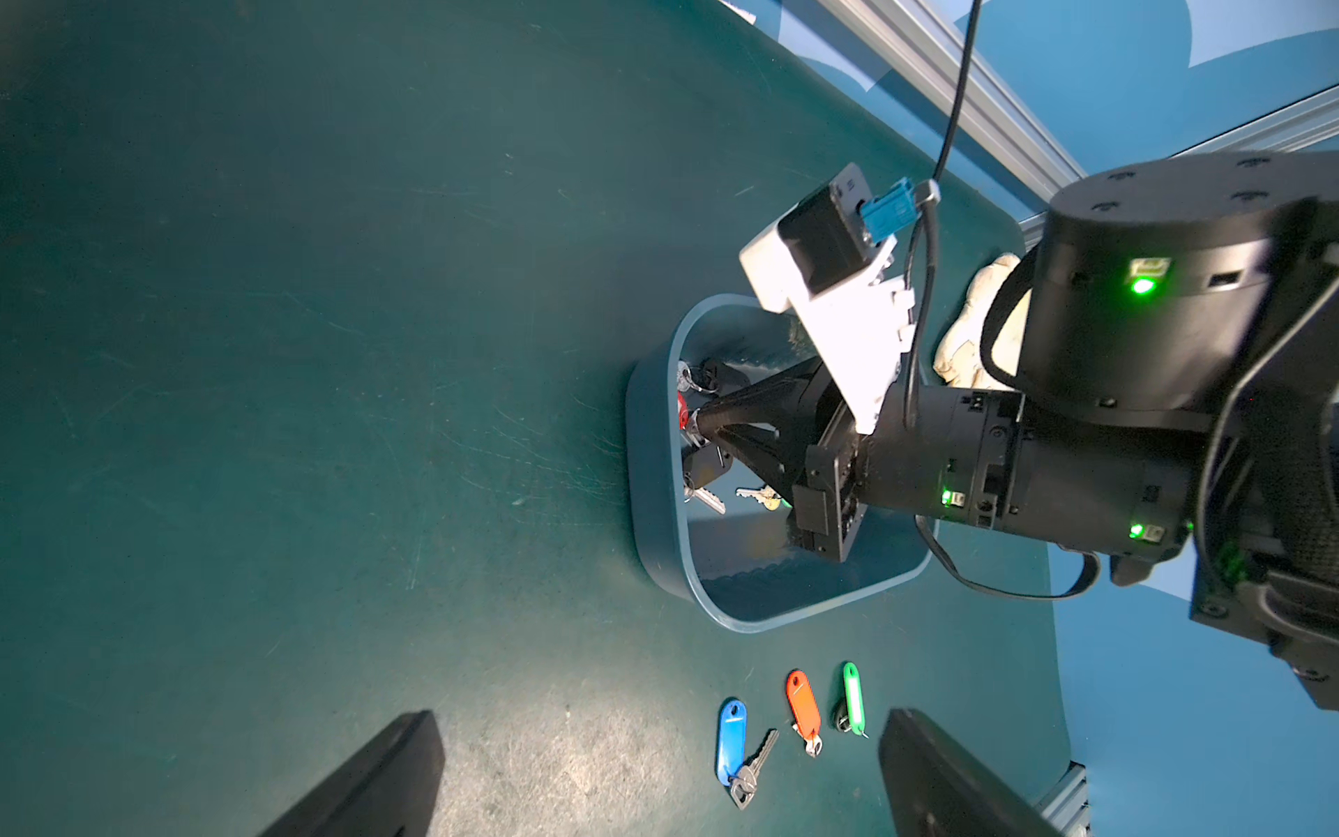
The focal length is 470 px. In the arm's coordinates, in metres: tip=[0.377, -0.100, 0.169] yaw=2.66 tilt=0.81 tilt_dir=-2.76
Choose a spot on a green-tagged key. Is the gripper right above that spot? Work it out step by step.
Green-tagged key: at (848, 719)
Going straight down, the gripper lands at: (478, 588)
Error right in the image ~ 0.277 m
Error up in the image ~ -0.120 m
Image right, in the arm's axes = (cos(yaw), sin(yaw)) = (cos(2.66), sin(2.66)) = (-0.886, 0.463)
Image up, in the arm's axes = (-sin(yaw), cos(yaw)) = (-0.463, -0.886)
Move = error right * image right + error up * image up = 0.277 * (-0.886, 0.463) + (-0.120) * (-0.463, -0.886) = (-0.190, 0.235) m
Goal = tip + move = (0.377, -0.100) + (-0.190, 0.235) = (0.187, 0.135) m
Distance to move = sqrt((-0.190)**2 + 0.235**2) = 0.302 m
Lined up (within 0.02 m)? 0.302 >= 0.02, so no
